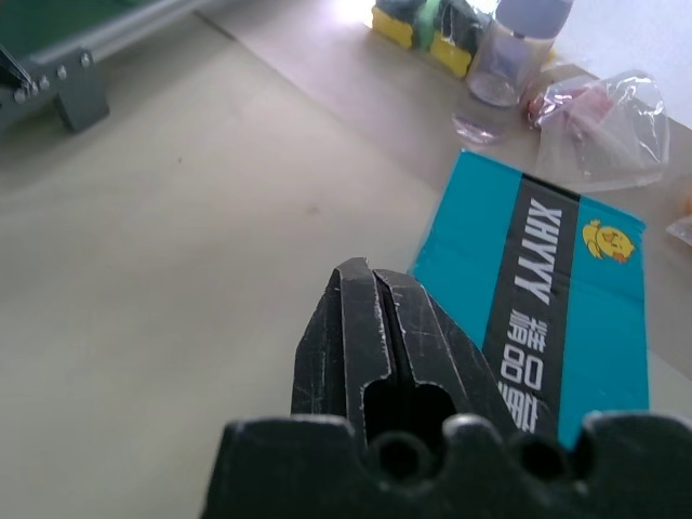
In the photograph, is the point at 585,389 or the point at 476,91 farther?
the point at 476,91

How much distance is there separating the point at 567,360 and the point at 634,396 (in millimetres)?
26

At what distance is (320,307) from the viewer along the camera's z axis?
77 mm

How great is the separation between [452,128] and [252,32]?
0.194 m

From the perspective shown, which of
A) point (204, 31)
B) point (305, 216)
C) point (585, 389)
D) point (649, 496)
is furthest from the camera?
point (204, 31)

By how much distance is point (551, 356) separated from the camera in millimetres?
152

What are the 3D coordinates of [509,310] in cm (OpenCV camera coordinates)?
(6.3, 2.0, 16.1)

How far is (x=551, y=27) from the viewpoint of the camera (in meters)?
0.283

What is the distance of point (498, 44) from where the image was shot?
0.975ft

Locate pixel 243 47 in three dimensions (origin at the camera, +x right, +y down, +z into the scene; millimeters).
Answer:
(-83, -180, 363)

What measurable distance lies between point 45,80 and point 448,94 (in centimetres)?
30.4

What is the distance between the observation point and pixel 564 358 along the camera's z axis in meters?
0.153

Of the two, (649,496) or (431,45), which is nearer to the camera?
(649,496)

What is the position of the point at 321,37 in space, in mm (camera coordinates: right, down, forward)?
(-18, -204, 393)

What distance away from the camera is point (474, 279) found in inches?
6.59

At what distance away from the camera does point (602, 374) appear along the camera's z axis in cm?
15.2

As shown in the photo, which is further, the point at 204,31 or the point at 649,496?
the point at 204,31

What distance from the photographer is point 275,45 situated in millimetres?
372

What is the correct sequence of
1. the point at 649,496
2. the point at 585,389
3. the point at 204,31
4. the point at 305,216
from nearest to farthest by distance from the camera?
the point at 649,496
the point at 585,389
the point at 305,216
the point at 204,31

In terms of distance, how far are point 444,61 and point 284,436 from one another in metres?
0.408

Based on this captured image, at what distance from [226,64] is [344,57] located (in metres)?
0.105

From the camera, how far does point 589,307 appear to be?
16.8cm

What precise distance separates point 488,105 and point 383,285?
288mm
